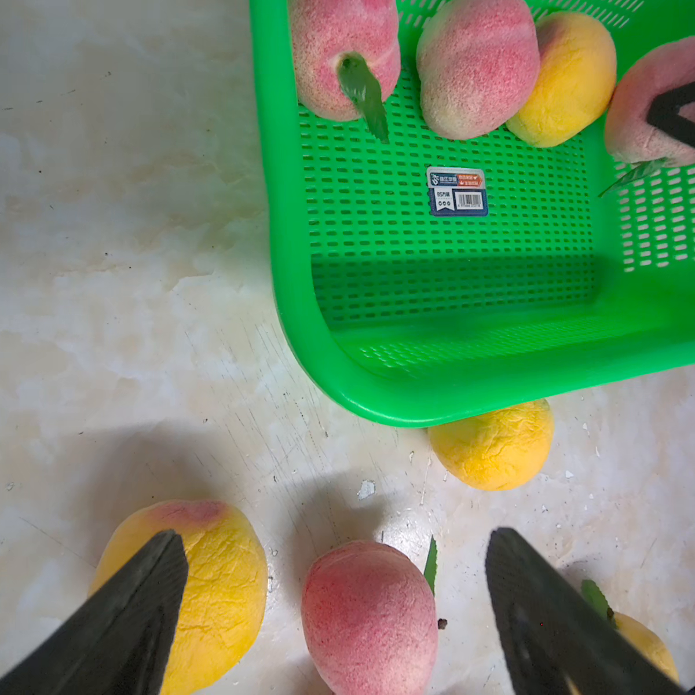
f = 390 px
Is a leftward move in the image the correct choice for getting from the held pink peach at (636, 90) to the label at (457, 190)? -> yes
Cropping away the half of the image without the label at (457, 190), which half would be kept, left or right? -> right
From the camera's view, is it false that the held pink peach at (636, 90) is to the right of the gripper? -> no
